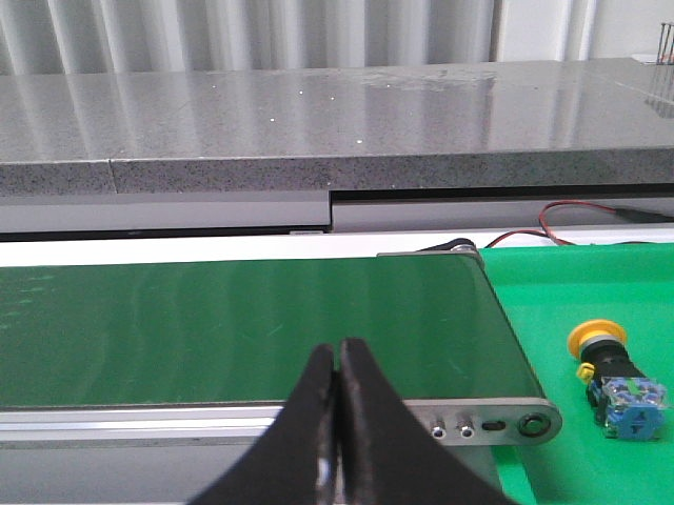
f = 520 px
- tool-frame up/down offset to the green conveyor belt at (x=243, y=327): 9 cm down
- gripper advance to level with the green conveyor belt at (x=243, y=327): 18 cm
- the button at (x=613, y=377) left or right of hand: right
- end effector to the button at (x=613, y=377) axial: 17 cm
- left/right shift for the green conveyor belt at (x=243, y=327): 6 cm left
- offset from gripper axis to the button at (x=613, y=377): 17 cm right, 12 cm down
